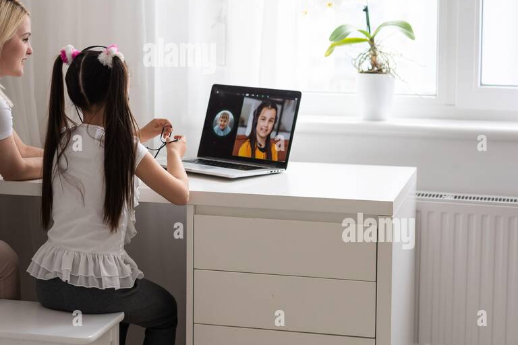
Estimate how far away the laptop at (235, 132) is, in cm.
231.6
